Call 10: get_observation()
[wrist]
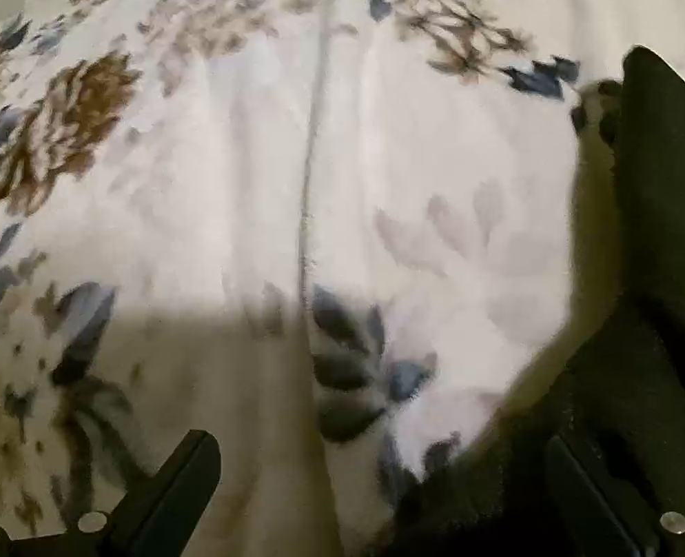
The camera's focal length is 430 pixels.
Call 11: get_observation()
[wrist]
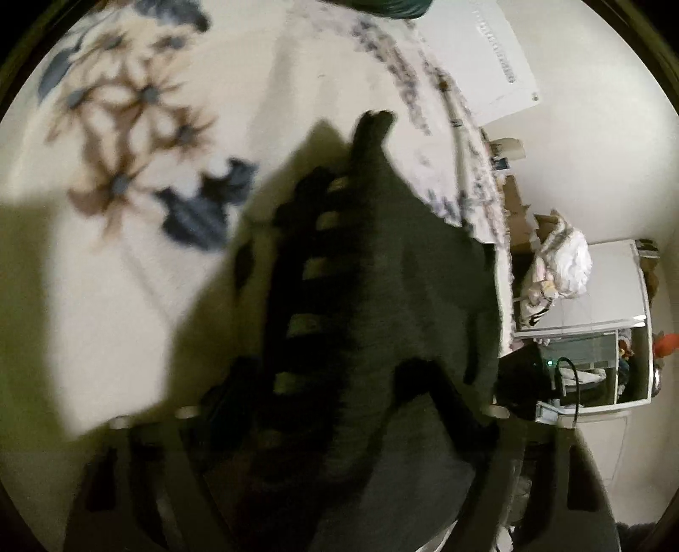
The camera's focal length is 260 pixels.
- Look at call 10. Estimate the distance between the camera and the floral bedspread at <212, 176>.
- Approx. 17.6 centimetres
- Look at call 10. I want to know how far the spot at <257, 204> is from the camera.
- Approx. 16.5 centimetres
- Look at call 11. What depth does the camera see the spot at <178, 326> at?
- Approx. 7.3 centimetres
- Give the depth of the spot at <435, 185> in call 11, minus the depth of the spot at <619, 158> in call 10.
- 12.1 centimetres
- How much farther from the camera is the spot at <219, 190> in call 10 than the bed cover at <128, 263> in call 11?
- 11.1 centimetres
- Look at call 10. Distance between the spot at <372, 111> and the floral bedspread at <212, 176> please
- Approx. 7.6 centimetres
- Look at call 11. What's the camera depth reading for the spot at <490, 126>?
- Approx. 117.9 centimetres
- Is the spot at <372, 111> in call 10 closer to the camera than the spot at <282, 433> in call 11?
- No
